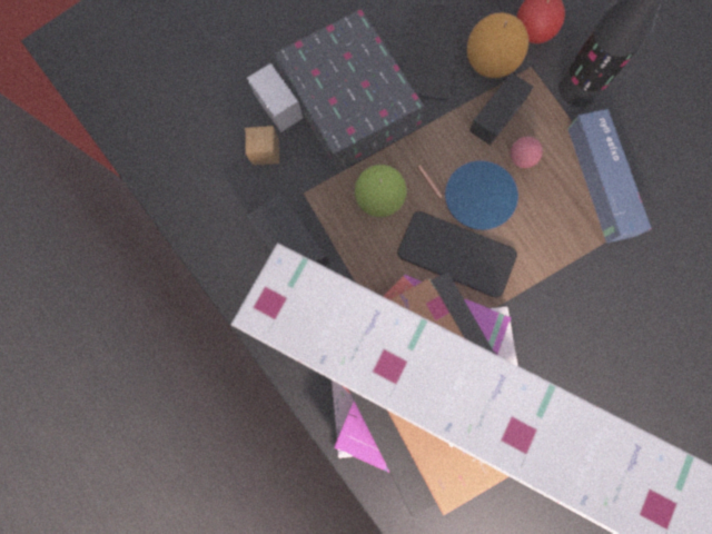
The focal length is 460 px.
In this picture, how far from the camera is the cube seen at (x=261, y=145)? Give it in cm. 64.0 centimetres
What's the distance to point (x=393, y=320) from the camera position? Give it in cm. 25.1 centimetres
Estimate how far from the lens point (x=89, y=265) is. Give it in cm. 62.1 centimetres
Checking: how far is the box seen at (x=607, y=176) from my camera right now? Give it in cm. 60.3 centimetres
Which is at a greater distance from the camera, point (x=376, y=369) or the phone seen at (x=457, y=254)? the phone seen at (x=457, y=254)
